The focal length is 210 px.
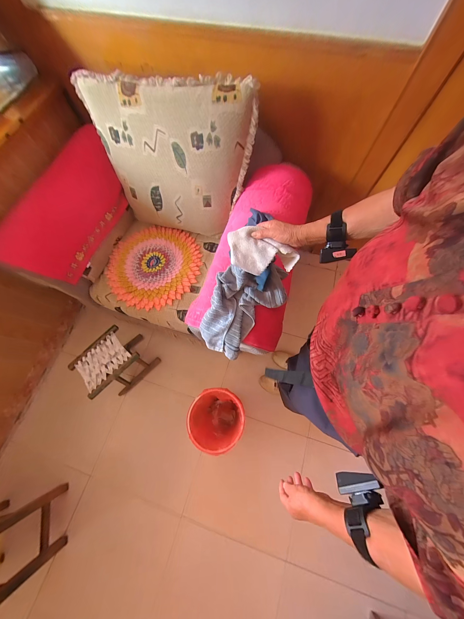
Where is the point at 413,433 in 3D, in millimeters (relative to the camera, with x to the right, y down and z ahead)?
(126, 86, 144)

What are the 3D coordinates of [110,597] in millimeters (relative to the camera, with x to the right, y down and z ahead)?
(-517, 1221, 881)

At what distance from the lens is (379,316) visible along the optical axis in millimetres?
200

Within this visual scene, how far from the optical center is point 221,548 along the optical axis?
1.05 meters

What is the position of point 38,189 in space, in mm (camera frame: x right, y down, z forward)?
(-693, -431, 746)

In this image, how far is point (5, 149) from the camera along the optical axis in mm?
758

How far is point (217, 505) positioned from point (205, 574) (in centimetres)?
38.3

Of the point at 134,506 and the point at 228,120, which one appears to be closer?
the point at 228,120

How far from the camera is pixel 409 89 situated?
0.56 meters

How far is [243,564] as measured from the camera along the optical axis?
102.1 cm

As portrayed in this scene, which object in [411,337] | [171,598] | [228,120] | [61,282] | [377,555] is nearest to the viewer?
[411,337]

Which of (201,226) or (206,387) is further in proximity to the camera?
(206,387)

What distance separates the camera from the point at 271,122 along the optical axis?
0.67m

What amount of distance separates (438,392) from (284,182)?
0.81 meters

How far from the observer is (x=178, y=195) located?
834 mm

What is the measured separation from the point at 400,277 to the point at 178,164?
823mm

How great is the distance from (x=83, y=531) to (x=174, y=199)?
1.54 m

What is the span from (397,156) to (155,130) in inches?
32.39

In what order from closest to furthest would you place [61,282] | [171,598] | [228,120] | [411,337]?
[411,337], [228,120], [61,282], [171,598]

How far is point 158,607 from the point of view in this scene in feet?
2.93

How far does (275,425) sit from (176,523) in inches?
27.43

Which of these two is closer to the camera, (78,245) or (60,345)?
(78,245)

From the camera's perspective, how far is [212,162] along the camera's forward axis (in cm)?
71.5
